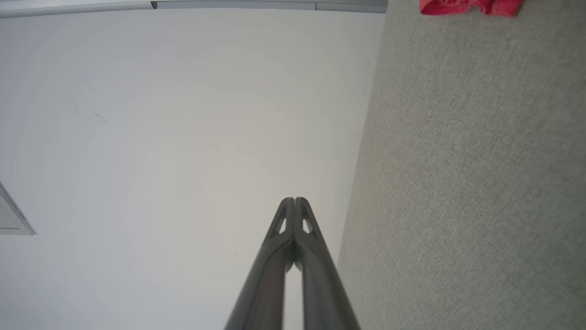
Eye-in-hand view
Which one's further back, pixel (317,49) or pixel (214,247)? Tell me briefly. I think pixel (214,247).
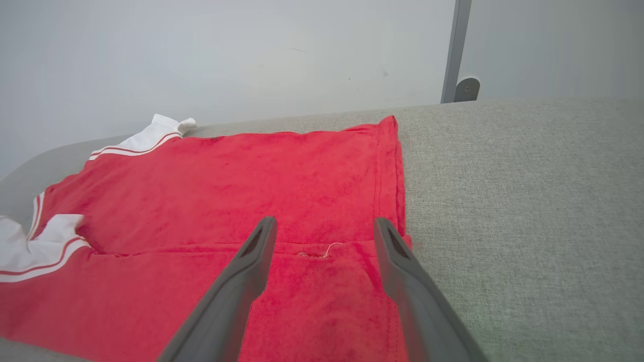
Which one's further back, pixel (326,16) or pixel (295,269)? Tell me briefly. I think pixel (326,16).
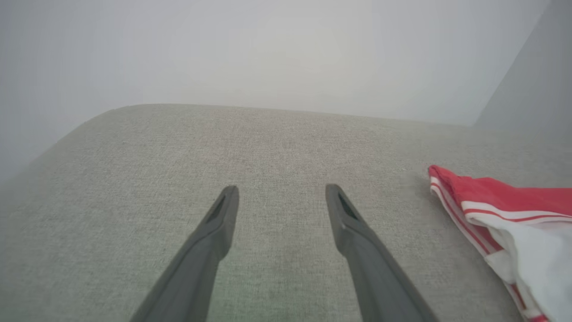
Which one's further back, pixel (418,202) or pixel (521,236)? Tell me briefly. I think pixel (418,202).
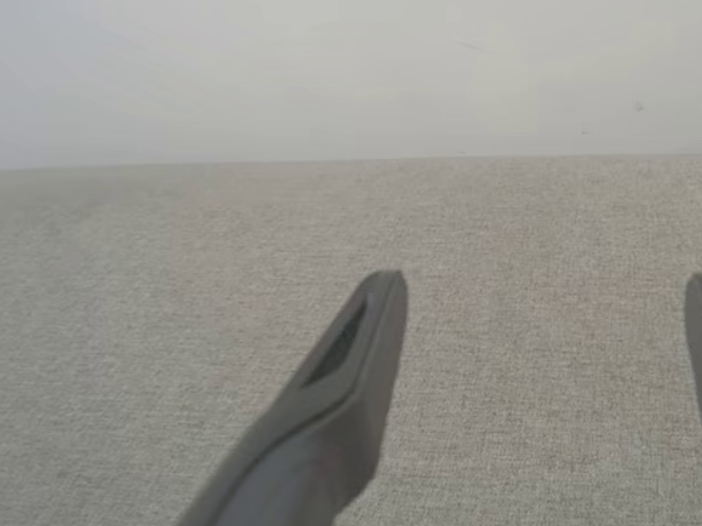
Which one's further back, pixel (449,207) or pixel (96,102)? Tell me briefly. I think pixel (96,102).
